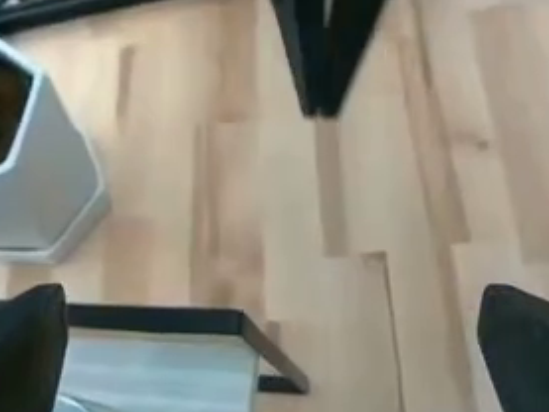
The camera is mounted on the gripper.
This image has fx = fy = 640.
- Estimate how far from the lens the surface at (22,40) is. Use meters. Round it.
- Estimated at 0.63 m.
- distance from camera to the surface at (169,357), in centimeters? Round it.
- Maybe 31 cm.
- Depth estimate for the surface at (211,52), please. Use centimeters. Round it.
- Estimated at 57 cm.
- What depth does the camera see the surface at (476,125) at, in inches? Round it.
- Close to 19 in.
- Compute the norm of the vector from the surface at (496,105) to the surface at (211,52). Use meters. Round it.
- About 0.24 m, straight-line.
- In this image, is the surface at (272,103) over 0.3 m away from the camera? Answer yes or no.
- Yes.
